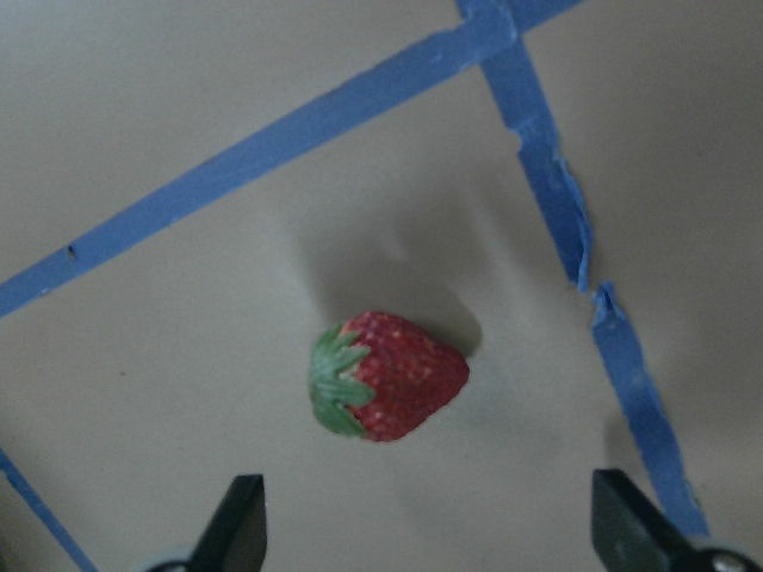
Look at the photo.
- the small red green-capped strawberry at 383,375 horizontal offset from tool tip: left: 12 millimeters
